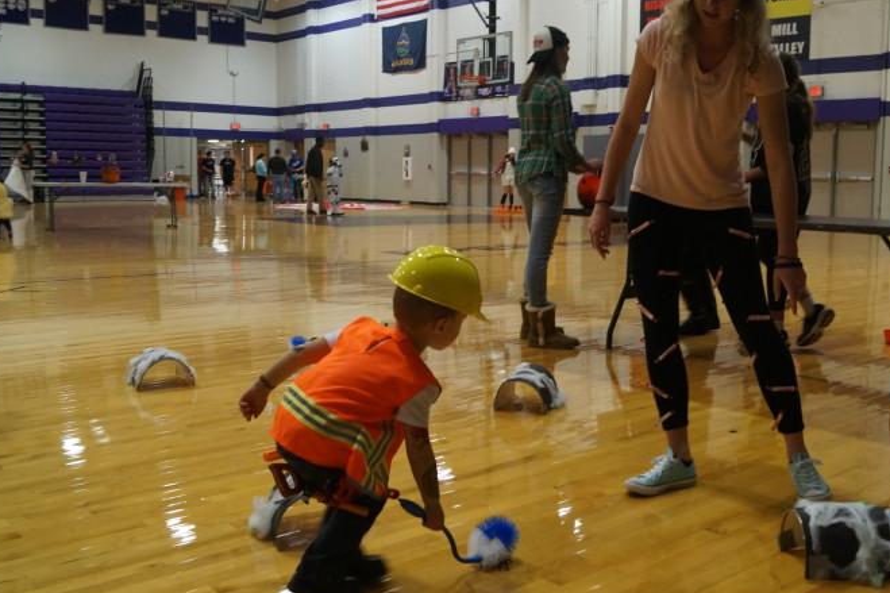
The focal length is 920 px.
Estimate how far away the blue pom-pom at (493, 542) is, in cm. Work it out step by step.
Edges: (494, 516), (494, 568)
Real span ≈ 12.9 cm
Span in the image = 568 − 516 = 52 px
Depth = focal length × real span / span in the image = 920 × 12.9 / 52 = 228.2 cm
